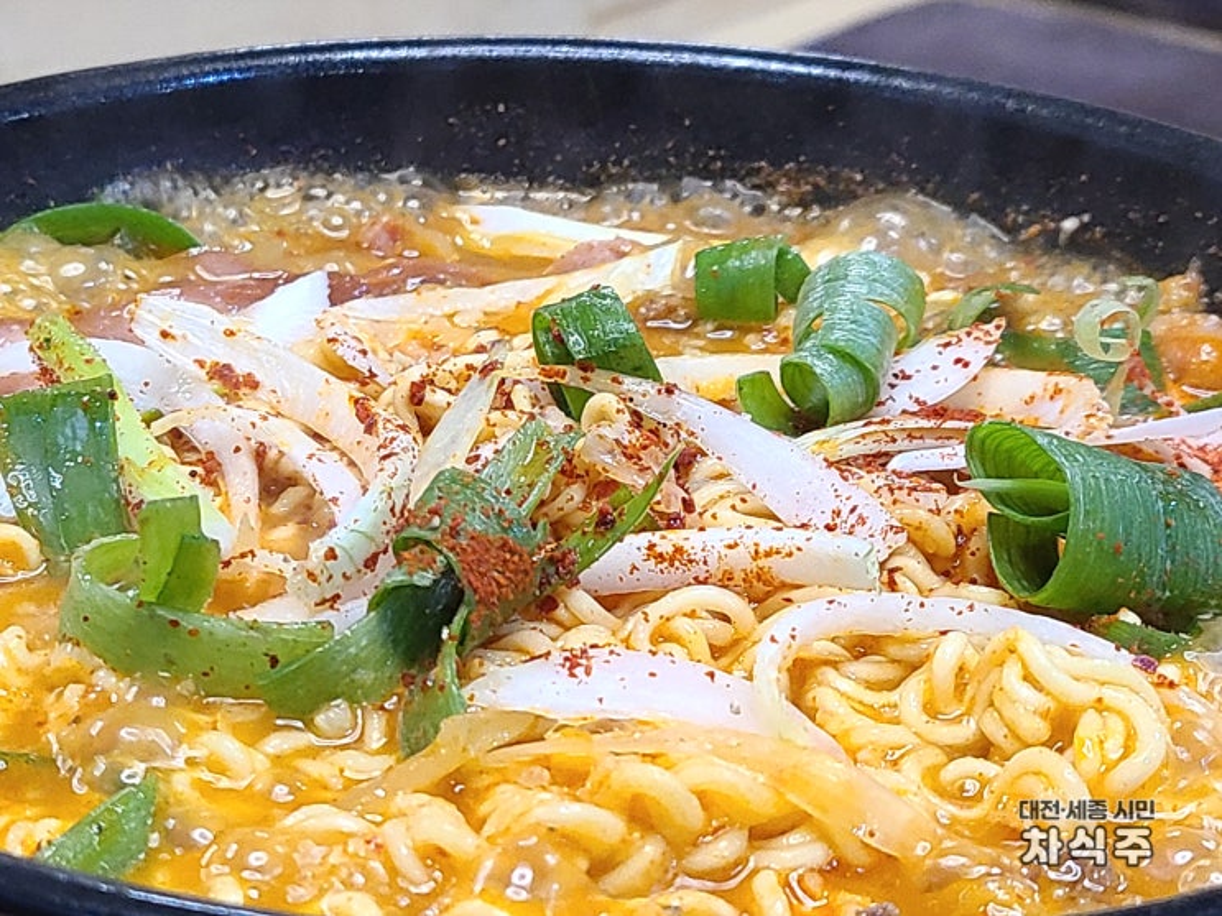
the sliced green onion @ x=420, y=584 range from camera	224 millimetres.
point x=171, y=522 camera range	227 millimetres.
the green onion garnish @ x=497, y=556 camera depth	226 millimetres.
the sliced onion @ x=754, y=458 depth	249 millimetres.
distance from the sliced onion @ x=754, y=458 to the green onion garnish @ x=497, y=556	39 millimetres.
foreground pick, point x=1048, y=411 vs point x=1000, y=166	Point x=1048, y=411.
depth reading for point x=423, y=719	219 millimetres.
